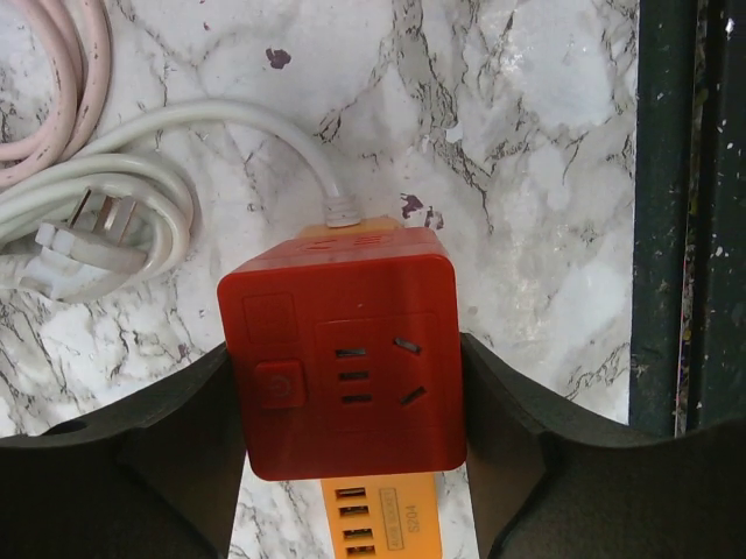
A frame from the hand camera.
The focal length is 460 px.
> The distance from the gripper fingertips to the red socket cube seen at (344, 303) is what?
0.041 m
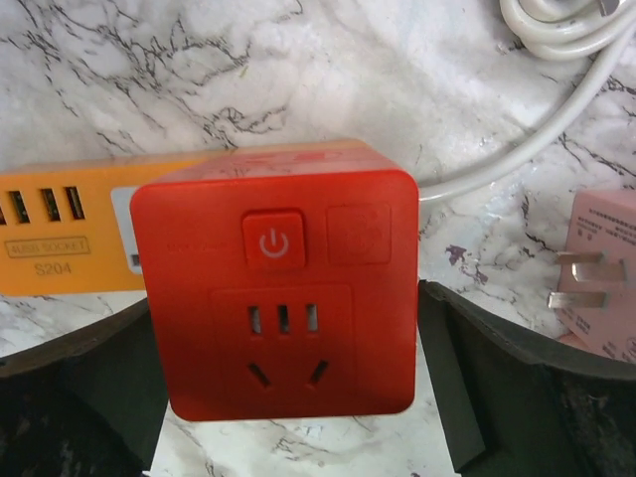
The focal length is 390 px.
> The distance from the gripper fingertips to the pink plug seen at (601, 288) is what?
0.112 m
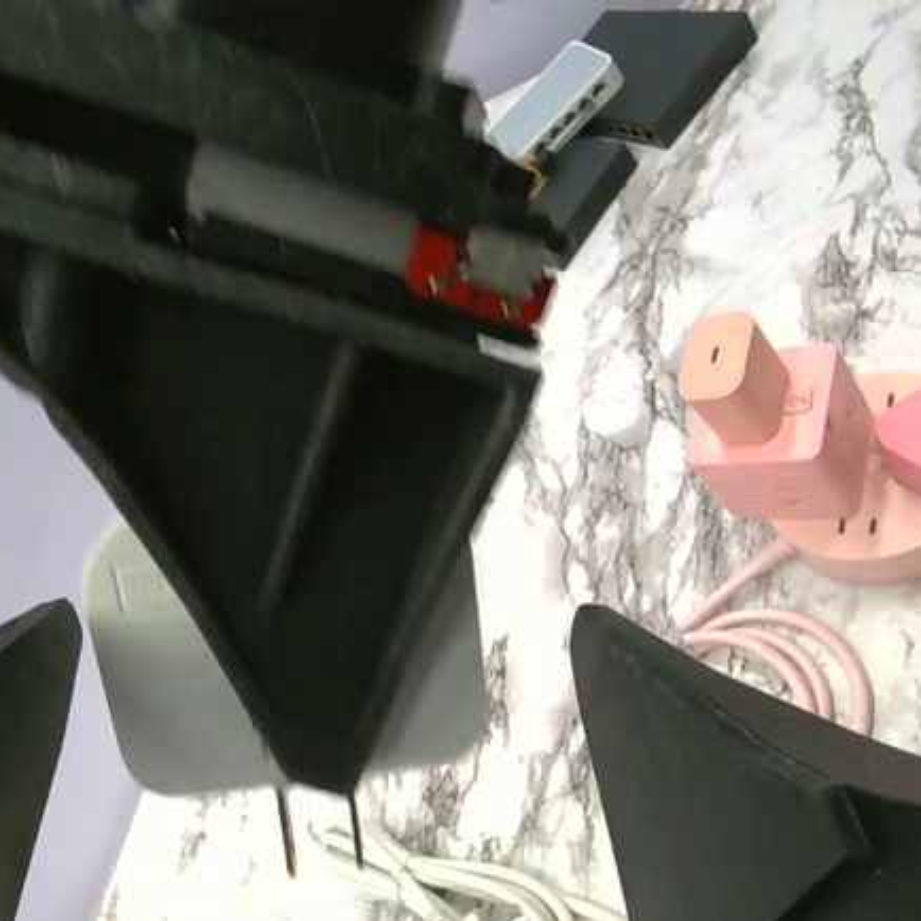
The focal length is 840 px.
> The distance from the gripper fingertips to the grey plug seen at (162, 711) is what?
0.032 m
